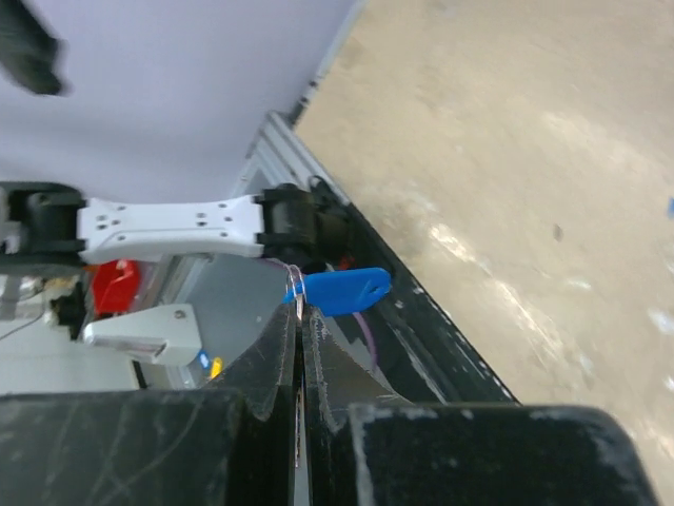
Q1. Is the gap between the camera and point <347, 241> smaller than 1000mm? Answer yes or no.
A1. Yes.

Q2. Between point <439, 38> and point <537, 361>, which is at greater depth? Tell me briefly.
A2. The farther one is point <439, 38>.

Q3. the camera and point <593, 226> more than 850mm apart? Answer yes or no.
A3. No.

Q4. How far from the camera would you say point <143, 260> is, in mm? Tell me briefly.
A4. Maybe 1171mm.

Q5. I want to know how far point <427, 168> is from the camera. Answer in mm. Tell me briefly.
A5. 560mm from the camera.

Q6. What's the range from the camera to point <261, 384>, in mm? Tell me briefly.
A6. It's 84mm away.

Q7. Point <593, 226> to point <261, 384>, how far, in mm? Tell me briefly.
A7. They're about 421mm apart.

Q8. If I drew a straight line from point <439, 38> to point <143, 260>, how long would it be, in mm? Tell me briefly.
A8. ~920mm

